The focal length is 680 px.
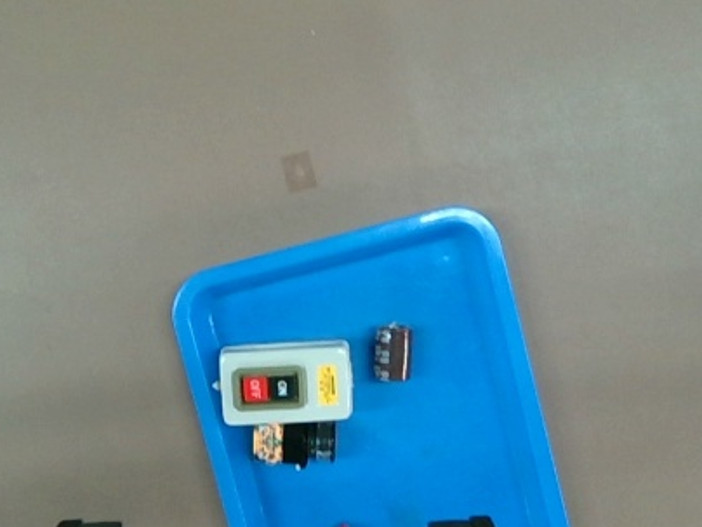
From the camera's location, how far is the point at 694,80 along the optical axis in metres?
0.563

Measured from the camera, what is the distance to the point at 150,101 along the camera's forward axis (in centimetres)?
54.7

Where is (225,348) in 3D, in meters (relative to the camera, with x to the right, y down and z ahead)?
(-0.097, 0.066, 0.513)

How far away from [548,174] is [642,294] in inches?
4.95

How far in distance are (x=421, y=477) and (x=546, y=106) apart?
0.320 meters

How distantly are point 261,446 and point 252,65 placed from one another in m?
0.305

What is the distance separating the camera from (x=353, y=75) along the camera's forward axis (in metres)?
0.553

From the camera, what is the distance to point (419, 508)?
1.824 feet

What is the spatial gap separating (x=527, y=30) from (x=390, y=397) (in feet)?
1.040

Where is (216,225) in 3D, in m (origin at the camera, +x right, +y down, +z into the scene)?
(-0.111, -0.031, 0.550)

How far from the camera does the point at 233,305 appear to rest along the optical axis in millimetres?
551

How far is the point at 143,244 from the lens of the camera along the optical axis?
548 millimetres

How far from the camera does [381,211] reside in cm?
55.5

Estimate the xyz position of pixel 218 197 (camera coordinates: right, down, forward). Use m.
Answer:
(-0.109, -0.054, 0.550)

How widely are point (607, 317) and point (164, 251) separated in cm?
36.8

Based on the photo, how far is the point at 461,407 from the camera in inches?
21.93

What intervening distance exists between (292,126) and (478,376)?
25.5 centimetres

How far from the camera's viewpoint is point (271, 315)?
55.2 centimetres
